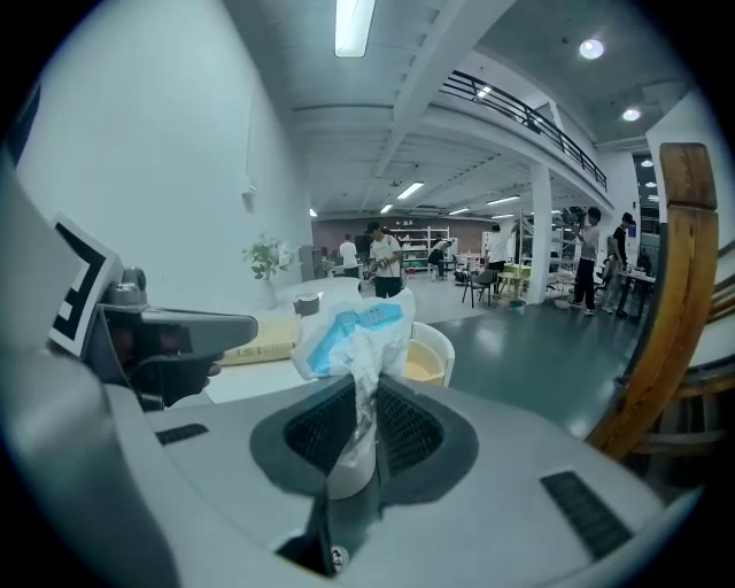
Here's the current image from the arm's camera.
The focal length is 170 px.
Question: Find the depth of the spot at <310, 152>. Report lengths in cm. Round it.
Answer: 227 cm

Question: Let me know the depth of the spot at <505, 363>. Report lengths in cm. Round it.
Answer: 126 cm

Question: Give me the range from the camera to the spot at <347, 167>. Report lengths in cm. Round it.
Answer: 291 cm

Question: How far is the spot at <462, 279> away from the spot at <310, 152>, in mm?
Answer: 4529 mm

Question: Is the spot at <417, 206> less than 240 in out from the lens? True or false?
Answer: true

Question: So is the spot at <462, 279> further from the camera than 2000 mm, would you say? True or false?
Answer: true

